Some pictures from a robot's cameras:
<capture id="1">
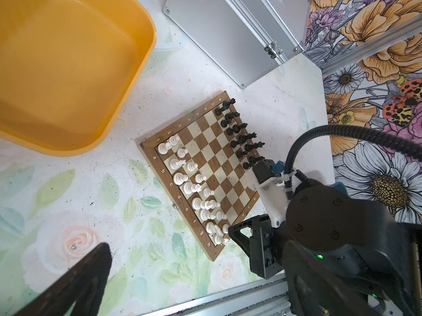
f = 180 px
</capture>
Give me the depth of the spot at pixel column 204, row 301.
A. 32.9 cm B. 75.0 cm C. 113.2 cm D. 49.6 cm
A
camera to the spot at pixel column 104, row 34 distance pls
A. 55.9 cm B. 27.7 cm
B
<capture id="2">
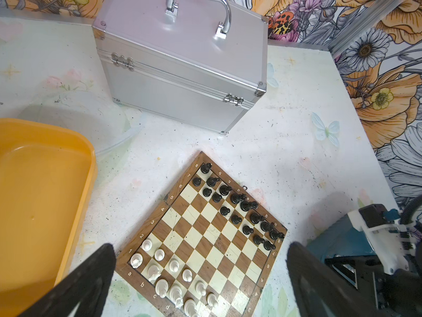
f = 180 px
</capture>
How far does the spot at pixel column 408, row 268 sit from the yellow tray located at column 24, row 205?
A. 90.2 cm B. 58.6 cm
B
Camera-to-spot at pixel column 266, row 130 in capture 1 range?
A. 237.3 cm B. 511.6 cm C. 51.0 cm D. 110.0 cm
C
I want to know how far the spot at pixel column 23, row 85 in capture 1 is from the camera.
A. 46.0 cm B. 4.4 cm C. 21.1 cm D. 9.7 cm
C
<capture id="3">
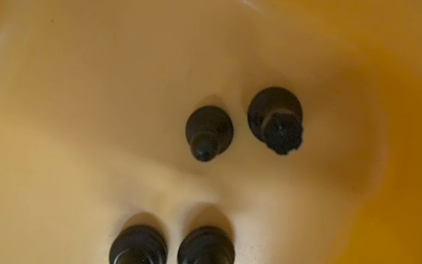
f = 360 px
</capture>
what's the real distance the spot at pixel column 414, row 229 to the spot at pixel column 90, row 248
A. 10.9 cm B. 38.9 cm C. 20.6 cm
A
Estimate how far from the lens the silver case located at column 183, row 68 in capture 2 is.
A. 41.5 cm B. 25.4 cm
B
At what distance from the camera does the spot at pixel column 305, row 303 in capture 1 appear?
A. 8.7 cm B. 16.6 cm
A
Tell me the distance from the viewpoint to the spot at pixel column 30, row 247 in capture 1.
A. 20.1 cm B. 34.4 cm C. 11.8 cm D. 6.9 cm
A
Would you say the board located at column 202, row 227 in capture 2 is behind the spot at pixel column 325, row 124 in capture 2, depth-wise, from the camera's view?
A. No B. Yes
A
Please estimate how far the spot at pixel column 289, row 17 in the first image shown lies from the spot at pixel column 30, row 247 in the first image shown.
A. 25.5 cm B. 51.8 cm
B
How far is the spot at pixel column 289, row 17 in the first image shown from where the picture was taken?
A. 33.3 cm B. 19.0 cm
A
